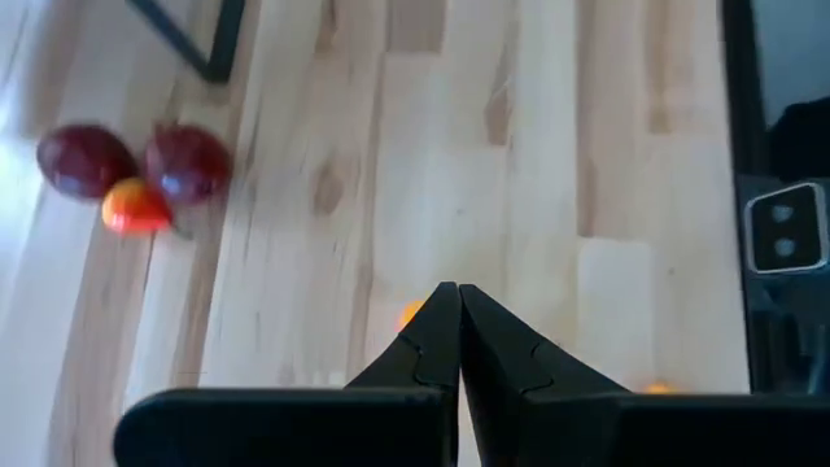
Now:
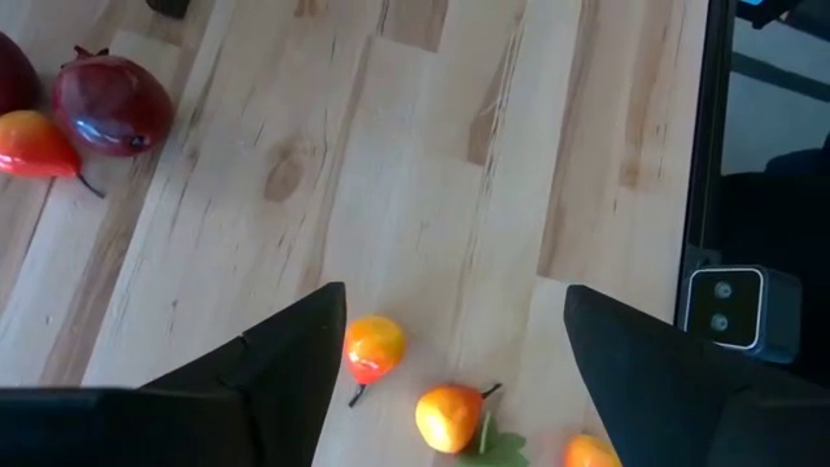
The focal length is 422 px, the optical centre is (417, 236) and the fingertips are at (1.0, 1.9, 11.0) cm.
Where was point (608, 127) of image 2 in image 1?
[626, 80]
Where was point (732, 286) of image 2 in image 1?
[789, 206]
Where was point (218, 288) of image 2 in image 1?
[290, 295]
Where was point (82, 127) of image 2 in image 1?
[166, 185]
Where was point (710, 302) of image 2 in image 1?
[771, 229]
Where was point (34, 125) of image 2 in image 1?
[135, 188]
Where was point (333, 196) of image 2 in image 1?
[373, 201]
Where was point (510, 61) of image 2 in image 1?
[513, 44]
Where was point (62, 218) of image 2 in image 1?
[165, 261]
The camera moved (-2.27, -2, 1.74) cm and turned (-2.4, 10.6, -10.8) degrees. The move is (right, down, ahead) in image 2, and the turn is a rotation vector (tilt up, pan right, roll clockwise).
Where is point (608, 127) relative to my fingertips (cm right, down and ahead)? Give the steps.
Same point in image 1: (626, 80)
Lens distortion: small
Without the rotation = (626, 80) rotated by (2.4, -10.6, 10.8) degrees = (563, 105)
Shift in x = 563 - 608 = -45 px
Pixels from centre = 563 - 417 = 146 px
Depth = (focal length * move right - pixels from centre * move ahead) / shift = (422 * (-2.27) - 146 * 1.74) / (-45) = (-957.94 - 254.04) / (-45) = -1211.98 / (-45) = 26.9 cm
Right of the camera = (x - centre x) * depth / focal length = (608 - 417) * 26.9 / 422 = 12.2 cm
Down from the camera = (y - centre y) * depth / focal length = (127 - 236) * 26.9 / 422 = -6.9 cm
From the fingertips = (right, down, depth) - fingertips = (12.2, -6.9, 26.9) - (1.0, 1.9, 11.0) = (11.2, -8.8, 15.9) cm
Between the fingers? no
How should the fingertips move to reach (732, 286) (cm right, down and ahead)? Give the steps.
Same point in image 1: (789, 206)
Lens distortion: small
Without the rotation = (789, 206) rotated by (2.4, -10.6, 10.8) degrees = (670, 248)
Shift in x = 670 - 732 = -62 px
Pixels from centre = 670 - 417 = 253 px
Depth = (focal length * move right - pixels from centre * move ahead) / shift = (422 * (-2.27) - 253 * 1.74) / (-62) = (-957.94 - 440.22) / (-62) = -1398.16 / (-62) = 22.6 cm
Right of the camera ≈ 17.1 cm
Down from the camera ≈ 2.7 cm
From the fingertips = (right, down, depth) - fingertips = (17.1, 2.7, 22.6) - (1.0, 1.9, 11.0) = (16.1, 0.8, 11.6) cm
Between the fingers? no
